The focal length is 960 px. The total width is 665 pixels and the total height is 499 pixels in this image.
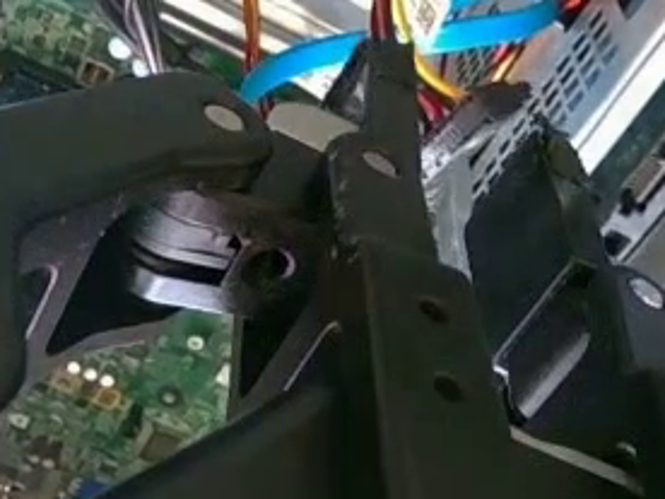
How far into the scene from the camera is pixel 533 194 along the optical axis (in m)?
0.138

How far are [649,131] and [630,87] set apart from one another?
0.037 ft

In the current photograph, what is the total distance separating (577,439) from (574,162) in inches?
2.05

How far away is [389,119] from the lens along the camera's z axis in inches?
5.19

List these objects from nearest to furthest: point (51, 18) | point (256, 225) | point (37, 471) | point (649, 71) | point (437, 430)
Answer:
1. point (437, 430)
2. point (256, 225)
3. point (649, 71)
4. point (51, 18)
5. point (37, 471)

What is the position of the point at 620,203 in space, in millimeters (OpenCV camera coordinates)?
(58, -9, 189)

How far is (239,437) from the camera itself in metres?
0.077

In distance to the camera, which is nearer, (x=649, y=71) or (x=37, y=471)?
(x=649, y=71)

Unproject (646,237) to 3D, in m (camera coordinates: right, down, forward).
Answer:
(0.065, -0.003, 0.193)

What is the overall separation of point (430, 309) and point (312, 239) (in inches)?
1.00

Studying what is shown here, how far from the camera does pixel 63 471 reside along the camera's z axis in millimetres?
447

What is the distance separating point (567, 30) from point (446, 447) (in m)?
0.177

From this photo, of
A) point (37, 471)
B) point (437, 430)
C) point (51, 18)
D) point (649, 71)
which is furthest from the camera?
point (37, 471)

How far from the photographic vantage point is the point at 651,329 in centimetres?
11.4

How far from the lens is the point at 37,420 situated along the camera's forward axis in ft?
1.408

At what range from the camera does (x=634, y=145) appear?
7.44 inches

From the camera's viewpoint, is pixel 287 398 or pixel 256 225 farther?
pixel 256 225

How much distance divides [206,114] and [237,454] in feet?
0.168

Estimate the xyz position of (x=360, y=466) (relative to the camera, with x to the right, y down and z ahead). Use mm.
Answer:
(2, 17, 75)

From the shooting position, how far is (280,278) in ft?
0.370

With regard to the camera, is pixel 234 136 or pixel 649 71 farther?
pixel 649 71

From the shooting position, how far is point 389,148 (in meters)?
0.124
